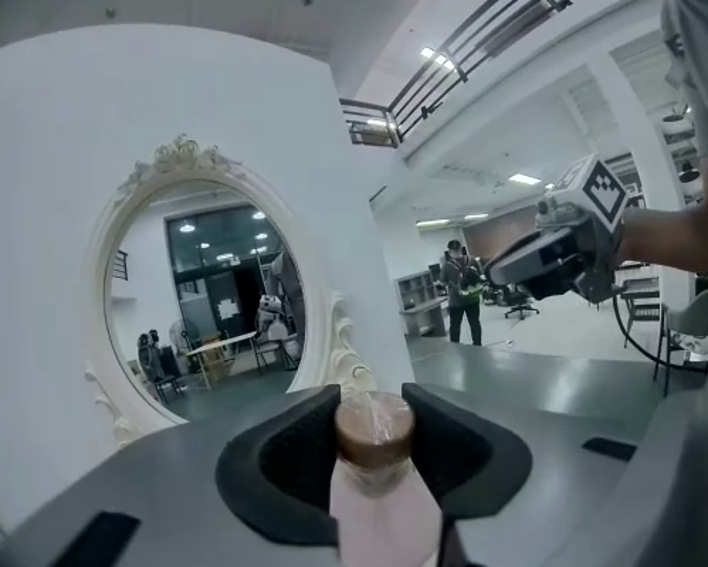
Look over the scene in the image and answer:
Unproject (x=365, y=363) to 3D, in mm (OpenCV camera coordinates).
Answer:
(26, 197, 507)

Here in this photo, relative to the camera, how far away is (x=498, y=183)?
3.337 metres

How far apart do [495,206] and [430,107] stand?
3172 mm

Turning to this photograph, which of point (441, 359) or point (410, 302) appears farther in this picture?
point (410, 302)

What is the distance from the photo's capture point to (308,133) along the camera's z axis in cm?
53.2

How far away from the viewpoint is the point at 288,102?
510mm

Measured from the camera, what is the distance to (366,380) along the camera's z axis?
50.1cm

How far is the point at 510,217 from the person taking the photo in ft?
13.608

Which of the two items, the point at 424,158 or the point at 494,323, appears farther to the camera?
the point at 494,323

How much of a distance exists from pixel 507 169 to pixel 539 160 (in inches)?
24.89

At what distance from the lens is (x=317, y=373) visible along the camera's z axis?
1.449 ft

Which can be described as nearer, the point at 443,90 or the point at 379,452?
the point at 379,452

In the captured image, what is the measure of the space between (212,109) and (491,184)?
4.347 metres

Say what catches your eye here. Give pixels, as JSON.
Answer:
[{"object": "small container", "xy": [383, 499]}]

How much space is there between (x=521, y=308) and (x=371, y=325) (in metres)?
4.266

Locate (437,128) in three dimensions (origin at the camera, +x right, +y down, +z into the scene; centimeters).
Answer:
(90.8, -175.2, 197.5)

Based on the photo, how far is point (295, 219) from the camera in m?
0.466

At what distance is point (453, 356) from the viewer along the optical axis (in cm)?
257.0
